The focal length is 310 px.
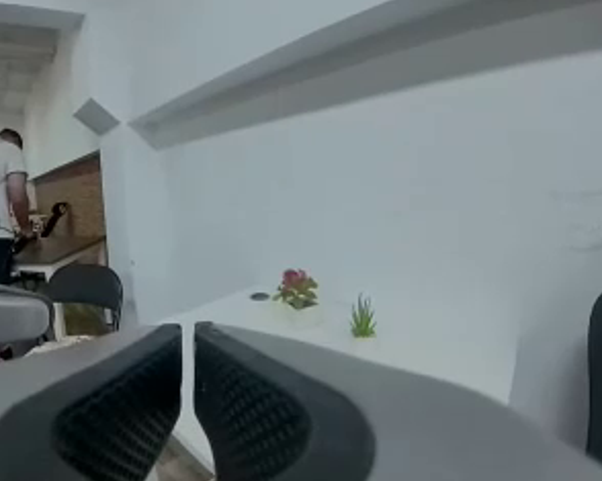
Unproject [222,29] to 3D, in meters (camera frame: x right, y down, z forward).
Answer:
(-0.197, -0.627, 0.773)

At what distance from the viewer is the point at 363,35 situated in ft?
2.237

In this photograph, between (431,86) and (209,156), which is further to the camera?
(209,156)

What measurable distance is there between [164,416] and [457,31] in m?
0.807

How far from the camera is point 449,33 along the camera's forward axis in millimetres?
606

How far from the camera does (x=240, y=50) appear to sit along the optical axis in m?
0.754

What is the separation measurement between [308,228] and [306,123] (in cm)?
30.6

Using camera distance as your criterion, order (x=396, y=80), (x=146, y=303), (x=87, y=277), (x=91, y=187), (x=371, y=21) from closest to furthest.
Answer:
(x=371, y=21) < (x=396, y=80) < (x=87, y=277) < (x=146, y=303) < (x=91, y=187)

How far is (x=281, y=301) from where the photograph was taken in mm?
805

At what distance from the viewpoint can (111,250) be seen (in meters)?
1.480

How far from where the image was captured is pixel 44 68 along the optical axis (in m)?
2.411

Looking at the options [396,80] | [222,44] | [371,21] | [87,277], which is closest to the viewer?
[371,21]

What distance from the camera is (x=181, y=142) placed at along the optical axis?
4.038 ft

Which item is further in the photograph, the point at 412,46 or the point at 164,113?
the point at 164,113

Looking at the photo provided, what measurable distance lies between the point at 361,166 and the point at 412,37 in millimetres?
333

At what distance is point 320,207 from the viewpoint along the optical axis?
91.6cm

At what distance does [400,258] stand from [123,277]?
4.232ft

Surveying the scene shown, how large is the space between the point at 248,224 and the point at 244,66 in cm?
53.8

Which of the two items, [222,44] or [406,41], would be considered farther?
[222,44]

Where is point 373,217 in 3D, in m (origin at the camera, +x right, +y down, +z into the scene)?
(0.186, -0.054, 0.834)

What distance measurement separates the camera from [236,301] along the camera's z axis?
97.0cm

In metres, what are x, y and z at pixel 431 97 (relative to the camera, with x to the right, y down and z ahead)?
(0.309, -0.302, 0.675)

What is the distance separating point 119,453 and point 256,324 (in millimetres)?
786
